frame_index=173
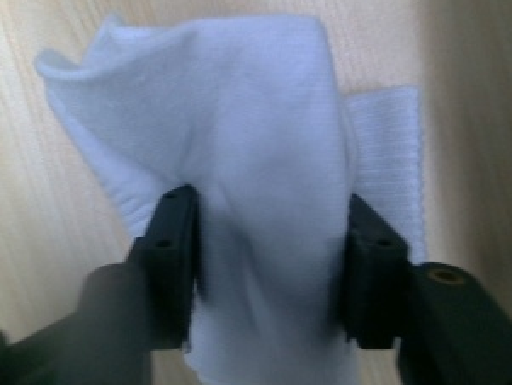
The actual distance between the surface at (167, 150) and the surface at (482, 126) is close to 9.4 centimeters.
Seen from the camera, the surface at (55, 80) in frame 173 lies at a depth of 10.2 centimeters.
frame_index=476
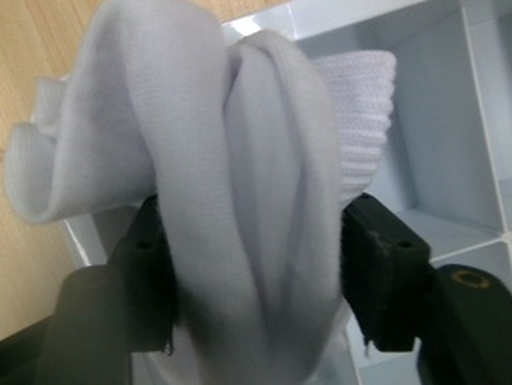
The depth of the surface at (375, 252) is 7.6 centimeters.
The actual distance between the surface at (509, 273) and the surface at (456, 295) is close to 8.8 centimeters.
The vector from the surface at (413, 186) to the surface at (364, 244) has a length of 11.1 centimeters.
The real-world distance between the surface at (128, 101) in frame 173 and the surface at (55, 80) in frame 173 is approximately 2.8 centimeters.
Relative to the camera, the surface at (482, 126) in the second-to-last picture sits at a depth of 11.7 centimeters.
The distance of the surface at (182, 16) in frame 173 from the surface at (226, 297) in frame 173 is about 7.7 centimeters.
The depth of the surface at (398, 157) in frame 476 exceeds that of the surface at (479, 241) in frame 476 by 4.4 centimeters.
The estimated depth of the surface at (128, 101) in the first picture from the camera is 9.3 centimeters.
